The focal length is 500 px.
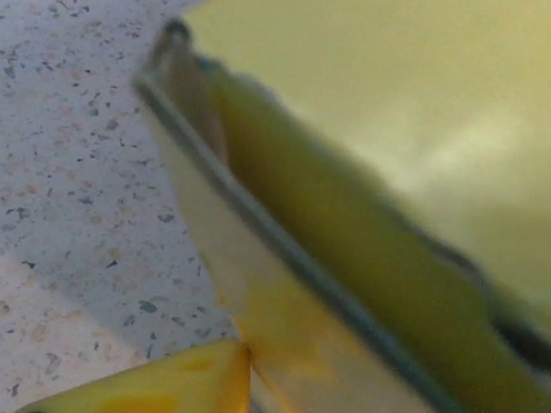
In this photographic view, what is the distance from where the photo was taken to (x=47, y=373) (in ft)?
0.444

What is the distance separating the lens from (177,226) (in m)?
0.153

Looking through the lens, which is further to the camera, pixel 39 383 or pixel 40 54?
pixel 40 54

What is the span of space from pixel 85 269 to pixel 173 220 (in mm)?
28

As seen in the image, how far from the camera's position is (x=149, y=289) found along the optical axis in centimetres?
14.6

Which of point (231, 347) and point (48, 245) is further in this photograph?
point (48, 245)

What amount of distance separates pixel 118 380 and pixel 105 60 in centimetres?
12.2

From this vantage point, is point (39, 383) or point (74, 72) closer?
point (39, 383)

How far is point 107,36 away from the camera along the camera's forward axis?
170mm

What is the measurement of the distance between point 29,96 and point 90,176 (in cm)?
3.3

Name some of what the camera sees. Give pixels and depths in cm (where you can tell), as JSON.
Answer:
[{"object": "paper box", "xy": [478, 67]}, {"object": "speckled table", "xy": [13, 67], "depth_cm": 16.1}]

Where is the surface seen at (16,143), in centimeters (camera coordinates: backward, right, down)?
(-15.4, -7.7, -1.9)

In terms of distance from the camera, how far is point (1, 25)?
0.165 meters

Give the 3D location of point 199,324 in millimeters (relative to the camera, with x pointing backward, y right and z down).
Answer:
(-145, -21, 33)

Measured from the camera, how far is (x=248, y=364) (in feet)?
0.305

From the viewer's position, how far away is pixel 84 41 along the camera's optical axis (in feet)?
0.551

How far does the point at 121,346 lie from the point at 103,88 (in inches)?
3.17

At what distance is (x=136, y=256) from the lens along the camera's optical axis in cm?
14.9
